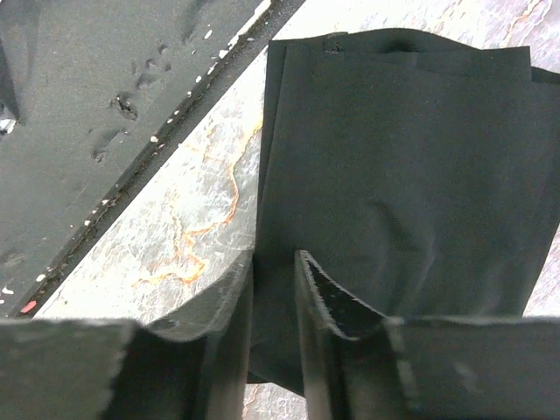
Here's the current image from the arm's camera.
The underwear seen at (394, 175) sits 14.1 centimetres from the camera.
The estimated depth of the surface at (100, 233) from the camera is 13.9 centimetres.
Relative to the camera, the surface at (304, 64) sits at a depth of 12.5 centimetres.
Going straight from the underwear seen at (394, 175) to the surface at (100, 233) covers 12.3 centimetres.
